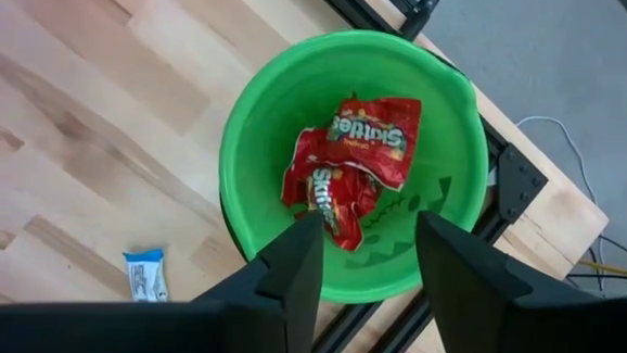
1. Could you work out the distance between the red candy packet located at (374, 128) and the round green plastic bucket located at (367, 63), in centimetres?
around 4.9 centimeters
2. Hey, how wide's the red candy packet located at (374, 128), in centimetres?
around 6.5 centimeters
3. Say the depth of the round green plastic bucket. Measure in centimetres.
around 23.9 centimeters
